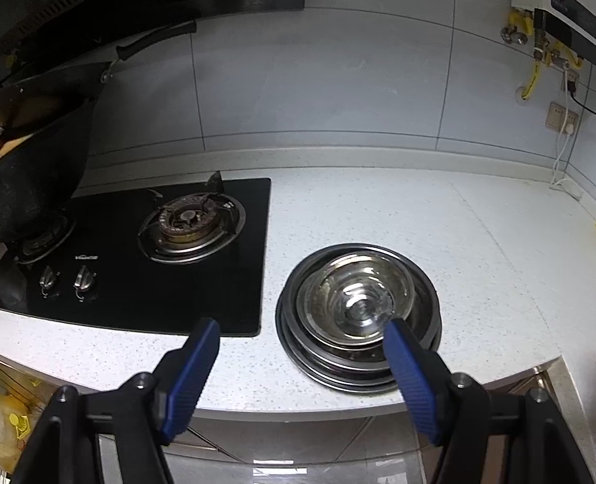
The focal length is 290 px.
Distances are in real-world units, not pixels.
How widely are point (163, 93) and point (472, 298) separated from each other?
0.736 metres

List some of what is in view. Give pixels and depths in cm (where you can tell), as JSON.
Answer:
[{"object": "steel bowl", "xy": [356, 300], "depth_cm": 34.1}, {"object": "black gas hob", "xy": [141, 248], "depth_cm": 45.5}, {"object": "white speckled counter", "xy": [472, 233], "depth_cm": 48.5}, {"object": "dark wok", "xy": [22, 191]}]

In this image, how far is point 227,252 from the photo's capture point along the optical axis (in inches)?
17.58

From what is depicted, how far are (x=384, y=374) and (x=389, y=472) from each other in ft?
2.727

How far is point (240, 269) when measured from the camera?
421 millimetres

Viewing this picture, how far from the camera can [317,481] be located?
72.9 cm

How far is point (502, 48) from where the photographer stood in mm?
463

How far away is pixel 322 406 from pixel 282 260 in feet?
0.756

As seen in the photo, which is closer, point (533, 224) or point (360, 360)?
point (360, 360)

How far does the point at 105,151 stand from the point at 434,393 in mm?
845

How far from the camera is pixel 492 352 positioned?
11.67 inches

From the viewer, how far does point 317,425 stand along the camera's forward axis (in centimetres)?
35.6

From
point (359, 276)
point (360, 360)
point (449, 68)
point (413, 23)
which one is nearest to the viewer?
point (360, 360)

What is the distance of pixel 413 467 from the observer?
72.9cm

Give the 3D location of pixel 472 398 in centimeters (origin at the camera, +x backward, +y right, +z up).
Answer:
(-6.2, 4.9, -4.4)

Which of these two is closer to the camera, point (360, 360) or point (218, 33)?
point (360, 360)

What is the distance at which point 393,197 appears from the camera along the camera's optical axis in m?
0.577

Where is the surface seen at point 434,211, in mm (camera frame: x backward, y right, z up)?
(-539, 273, 61)
